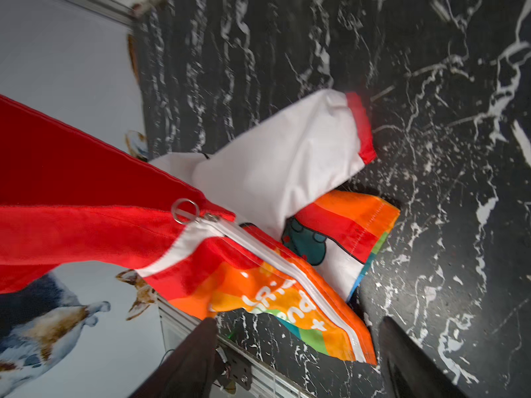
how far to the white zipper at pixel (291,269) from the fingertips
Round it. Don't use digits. Thirteen centimetres.
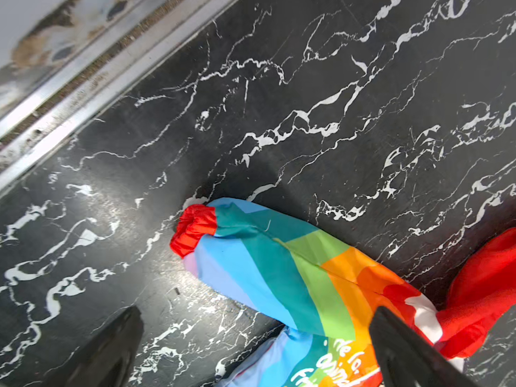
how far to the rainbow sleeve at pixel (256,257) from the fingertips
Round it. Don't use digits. Twelve centimetres.
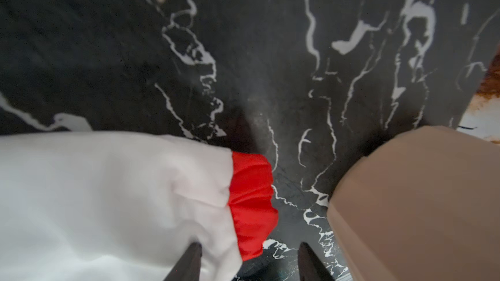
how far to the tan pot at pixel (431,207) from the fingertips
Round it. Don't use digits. Nine centimetres.
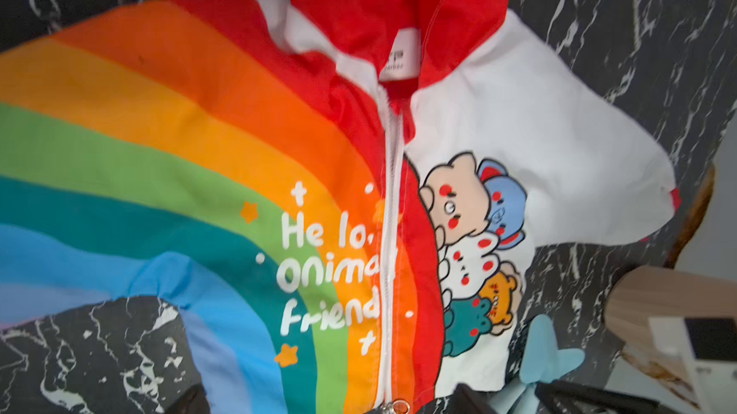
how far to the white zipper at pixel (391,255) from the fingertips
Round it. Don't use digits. Eighteen centimetres.
